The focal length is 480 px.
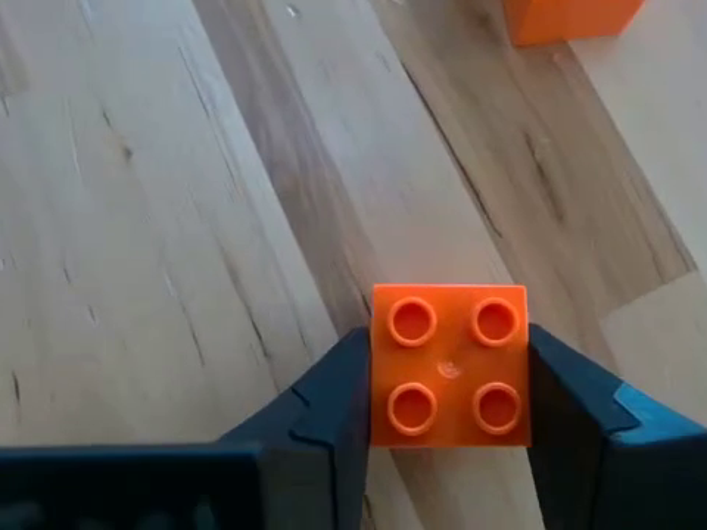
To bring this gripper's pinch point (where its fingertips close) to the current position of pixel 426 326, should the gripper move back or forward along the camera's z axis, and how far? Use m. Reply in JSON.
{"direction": "back", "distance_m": 0.017}

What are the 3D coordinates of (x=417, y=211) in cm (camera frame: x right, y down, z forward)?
(1.6, -1.4, 11.9)

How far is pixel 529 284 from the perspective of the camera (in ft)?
0.374

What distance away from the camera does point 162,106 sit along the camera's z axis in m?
0.129

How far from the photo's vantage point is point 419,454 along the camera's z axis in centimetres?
10.9

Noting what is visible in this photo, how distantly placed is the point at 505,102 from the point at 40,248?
124mm

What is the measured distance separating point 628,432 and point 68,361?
11.9 centimetres

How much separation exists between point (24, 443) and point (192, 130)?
0.276 feet

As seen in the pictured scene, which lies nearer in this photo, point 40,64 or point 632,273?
point 632,273

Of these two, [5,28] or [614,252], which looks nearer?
[614,252]

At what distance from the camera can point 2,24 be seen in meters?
0.136

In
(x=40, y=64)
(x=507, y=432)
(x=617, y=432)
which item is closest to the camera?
(x=617, y=432)

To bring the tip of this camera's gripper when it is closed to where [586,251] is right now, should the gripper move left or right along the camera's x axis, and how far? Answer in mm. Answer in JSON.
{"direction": "right", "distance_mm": 38}

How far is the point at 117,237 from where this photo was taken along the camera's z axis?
0.404 ft

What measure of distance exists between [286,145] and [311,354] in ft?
0.175

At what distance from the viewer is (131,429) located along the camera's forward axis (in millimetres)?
114

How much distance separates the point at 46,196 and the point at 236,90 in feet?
0.179

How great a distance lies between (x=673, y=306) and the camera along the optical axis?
4.36 inches

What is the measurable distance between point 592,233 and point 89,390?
12.8 centimetres

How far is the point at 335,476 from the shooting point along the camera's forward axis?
0.067 metres

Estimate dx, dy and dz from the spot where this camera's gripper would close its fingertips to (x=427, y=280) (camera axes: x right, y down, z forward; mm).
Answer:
(-2, -15, 8)

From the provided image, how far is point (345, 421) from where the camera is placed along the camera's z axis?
7.0 centimetres

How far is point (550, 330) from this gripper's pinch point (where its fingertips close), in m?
0.028

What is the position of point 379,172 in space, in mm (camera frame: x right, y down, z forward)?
(7, -23, 122)

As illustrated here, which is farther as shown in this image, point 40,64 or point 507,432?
point 40,64

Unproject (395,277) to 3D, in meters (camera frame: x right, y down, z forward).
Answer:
(0.011, 0.003, 0.117)

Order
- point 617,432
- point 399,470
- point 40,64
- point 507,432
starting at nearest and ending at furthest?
1. point 617,432
2. point 507,432
3. point 399,470
4. point 40,64
